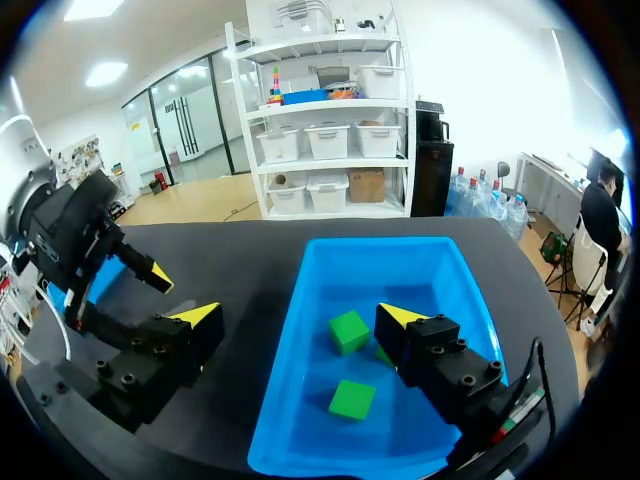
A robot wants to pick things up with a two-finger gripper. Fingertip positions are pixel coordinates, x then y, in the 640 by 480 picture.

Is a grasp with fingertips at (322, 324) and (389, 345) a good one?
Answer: No

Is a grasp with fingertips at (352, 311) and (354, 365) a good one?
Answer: Yes

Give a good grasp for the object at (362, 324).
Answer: [[348, 307], [361, 368]]

